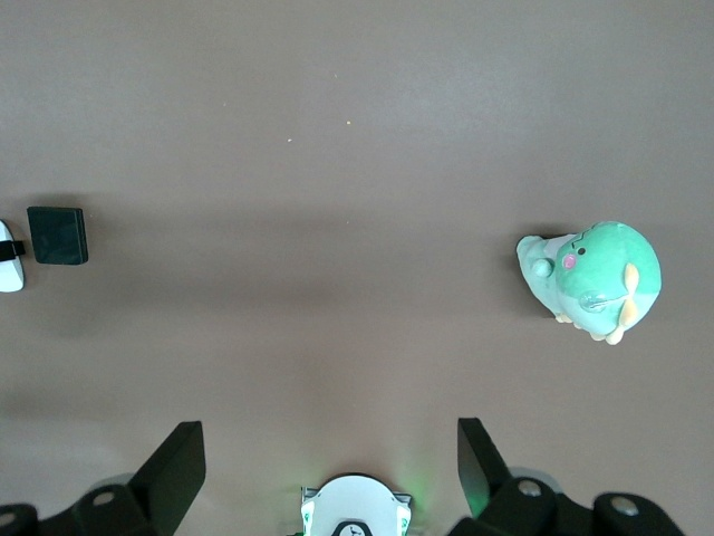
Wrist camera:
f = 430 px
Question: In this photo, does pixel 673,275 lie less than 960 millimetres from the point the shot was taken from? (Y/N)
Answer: Y

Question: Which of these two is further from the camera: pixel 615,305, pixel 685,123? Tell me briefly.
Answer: Farther: pixel 685,123

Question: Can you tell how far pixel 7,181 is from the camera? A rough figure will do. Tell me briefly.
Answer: 624 millimetres.

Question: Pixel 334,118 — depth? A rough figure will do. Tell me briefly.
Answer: Looks like 580 millimetres.

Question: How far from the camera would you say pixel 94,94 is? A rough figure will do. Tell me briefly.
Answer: About 585 millimetres from the camera.

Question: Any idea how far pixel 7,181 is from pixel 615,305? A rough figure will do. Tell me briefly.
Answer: About 818 millimetres apart.

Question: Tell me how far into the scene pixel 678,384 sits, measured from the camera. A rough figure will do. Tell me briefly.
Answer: It's 663 millimetres away.

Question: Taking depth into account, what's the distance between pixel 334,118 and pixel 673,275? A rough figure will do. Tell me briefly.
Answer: Roughly 532 millimetres.

